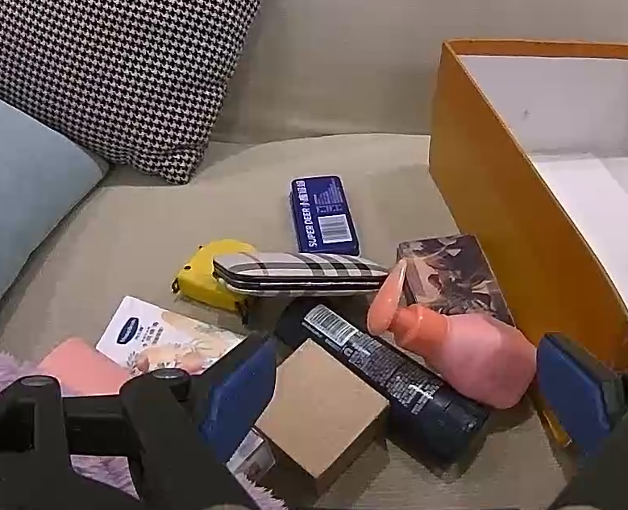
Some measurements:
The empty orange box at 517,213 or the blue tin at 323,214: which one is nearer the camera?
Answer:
The empty orange box is in front.
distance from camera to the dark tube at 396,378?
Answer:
Depth: 31.2 centimeters.
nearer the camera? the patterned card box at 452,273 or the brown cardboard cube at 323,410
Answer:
That would be the brown cardboard cube.
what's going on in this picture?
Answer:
a gripper is over a pile of small items on a beige sofa, with cushions on one side and an open box on the other.
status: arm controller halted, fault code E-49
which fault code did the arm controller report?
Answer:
fault code E-49
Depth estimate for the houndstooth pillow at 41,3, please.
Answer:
Estimated at 43.3 centimeters.
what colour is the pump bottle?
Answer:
the pump bottle is pink.
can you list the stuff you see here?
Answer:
there are two cushions, a blue tin, a striped case, a small yellow item, a dark tube, a pump bottle, some small boxes, a white packet, something fluffy and a big open box.
